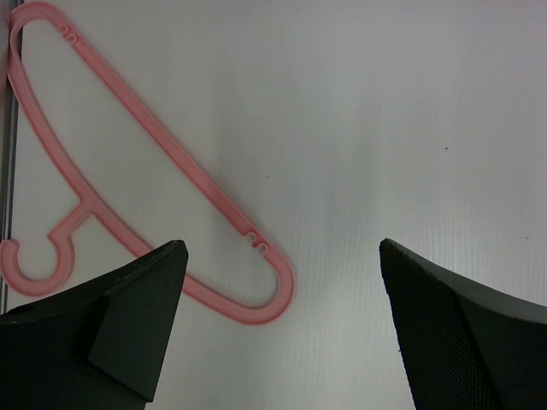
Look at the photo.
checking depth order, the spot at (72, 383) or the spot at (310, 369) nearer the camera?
the spot at (72, 383)
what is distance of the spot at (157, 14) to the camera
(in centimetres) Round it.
about 34cm
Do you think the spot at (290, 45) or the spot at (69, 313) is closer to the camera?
the spot at (69, 313)
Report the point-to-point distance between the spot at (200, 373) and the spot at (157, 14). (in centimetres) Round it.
about 37cm
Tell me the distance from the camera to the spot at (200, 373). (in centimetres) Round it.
about 32cm
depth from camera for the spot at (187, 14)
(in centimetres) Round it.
about 34cm
